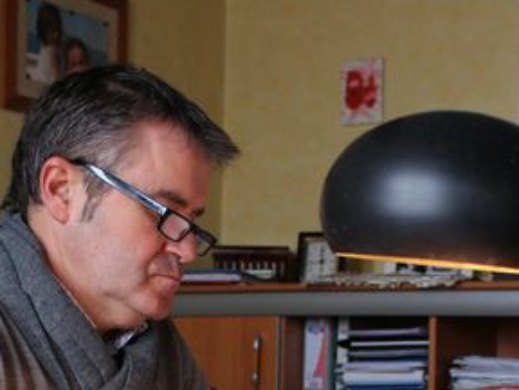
<question>How long would the eyeglasses be if I held it up to a ruler? (in m)</question>
<answer>0.18 meters</answer>
